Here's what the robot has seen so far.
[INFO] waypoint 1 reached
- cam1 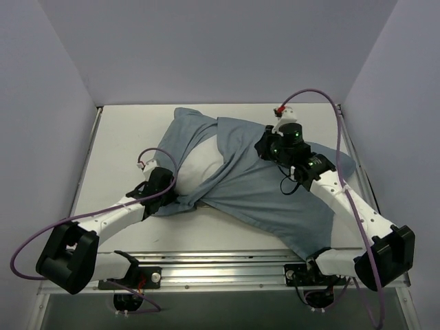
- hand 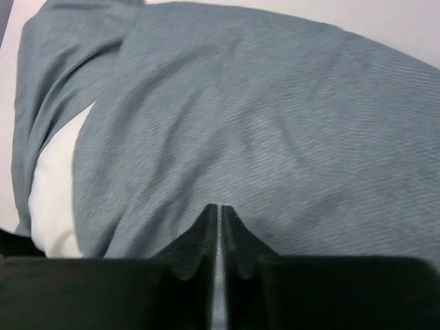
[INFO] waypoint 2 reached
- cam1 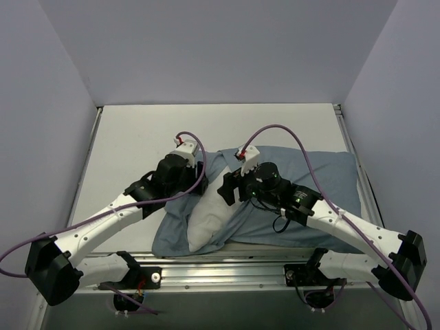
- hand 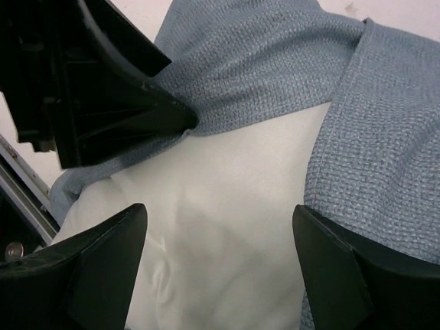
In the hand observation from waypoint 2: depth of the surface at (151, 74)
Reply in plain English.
In camera coordinates, the surface at (151, 74) has a depth of 22.9cm.
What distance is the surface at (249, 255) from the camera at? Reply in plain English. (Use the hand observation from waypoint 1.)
The distance from the camera to the surface at (249, 255) comes out to 8.3cm.
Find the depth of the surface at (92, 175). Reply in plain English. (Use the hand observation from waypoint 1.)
The surface at (92, 175) appears at a camera distance of 25.4cm.
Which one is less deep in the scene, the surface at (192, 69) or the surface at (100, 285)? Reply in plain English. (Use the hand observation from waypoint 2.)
In the depth comparison of the surface at (192, 69) and the surface at (100, 285), the closer one is the surface at (100, 285).
